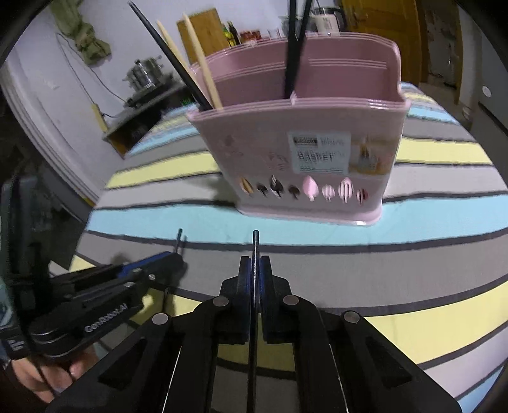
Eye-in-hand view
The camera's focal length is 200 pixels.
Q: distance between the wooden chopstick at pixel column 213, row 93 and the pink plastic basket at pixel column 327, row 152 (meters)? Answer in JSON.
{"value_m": 0.098}

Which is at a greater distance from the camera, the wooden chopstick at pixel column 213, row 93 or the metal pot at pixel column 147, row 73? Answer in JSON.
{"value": "metal pot"}

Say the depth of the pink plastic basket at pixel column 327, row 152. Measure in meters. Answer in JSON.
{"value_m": 0.111}

